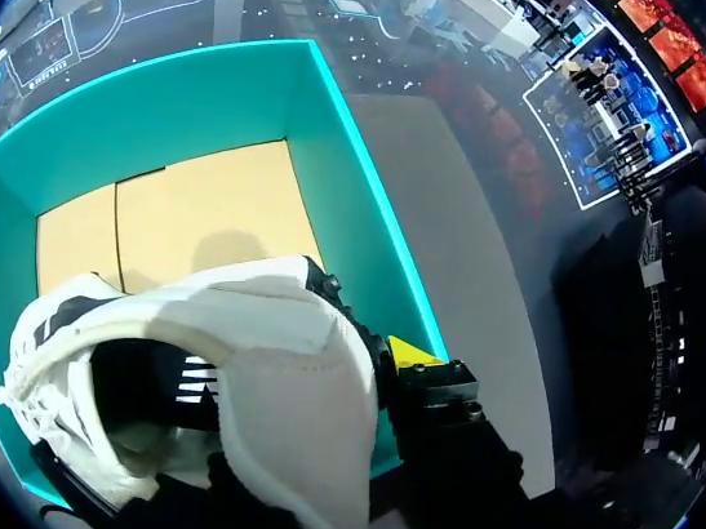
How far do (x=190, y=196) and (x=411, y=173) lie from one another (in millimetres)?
276

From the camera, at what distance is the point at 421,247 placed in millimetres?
326

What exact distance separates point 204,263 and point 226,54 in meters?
0.18

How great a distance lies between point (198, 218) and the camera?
9.39 inches

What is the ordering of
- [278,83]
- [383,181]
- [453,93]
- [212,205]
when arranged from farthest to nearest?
1. [453,93]
2. [383,181]
3. [212,205]
4. [278,83]

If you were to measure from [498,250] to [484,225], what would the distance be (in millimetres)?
45

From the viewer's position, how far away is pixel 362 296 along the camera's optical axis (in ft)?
0.68

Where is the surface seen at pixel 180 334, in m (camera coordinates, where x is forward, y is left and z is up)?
(0.060, 0.045, -0.019)

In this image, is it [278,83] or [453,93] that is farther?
[453,93]

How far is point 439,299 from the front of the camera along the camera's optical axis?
316 mm

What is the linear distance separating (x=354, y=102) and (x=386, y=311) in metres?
0.32

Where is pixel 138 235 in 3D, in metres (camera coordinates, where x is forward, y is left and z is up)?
(0.212, 0.216, 0.023)

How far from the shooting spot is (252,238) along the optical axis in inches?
10.00

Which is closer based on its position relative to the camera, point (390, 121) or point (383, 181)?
point (383, 181)

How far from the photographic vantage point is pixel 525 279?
38.8 centimetres

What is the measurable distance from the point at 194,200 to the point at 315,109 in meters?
0.15

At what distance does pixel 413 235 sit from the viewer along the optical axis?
12.83 inches

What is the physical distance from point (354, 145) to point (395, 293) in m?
0.09

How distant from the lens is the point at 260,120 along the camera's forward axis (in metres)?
0.24

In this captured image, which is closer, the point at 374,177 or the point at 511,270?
the point at 374,177

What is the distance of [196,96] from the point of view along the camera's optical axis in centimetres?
17.3

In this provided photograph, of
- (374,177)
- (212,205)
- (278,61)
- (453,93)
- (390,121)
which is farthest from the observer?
(453,93)

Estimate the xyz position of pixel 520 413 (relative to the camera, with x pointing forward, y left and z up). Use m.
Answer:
(0.320, -0.254, -0.239)
